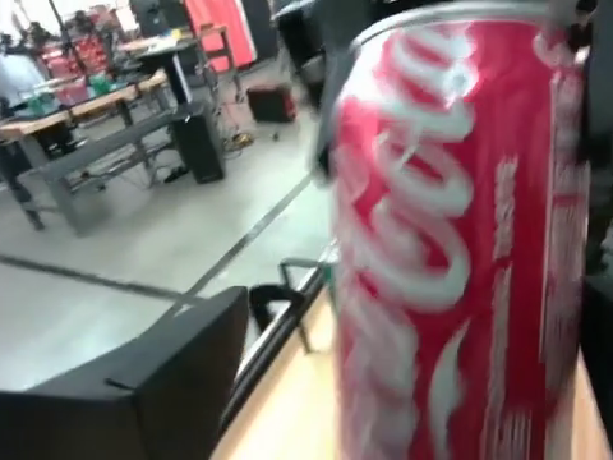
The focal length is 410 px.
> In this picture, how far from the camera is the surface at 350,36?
14.9 centimeters
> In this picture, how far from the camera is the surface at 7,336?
233.1 centimeters
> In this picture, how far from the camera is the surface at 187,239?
282.7 centimeters
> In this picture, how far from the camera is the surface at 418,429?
8.2 centimeters
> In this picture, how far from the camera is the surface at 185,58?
435.5 centimeters
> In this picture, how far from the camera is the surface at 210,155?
354.7 centimeters
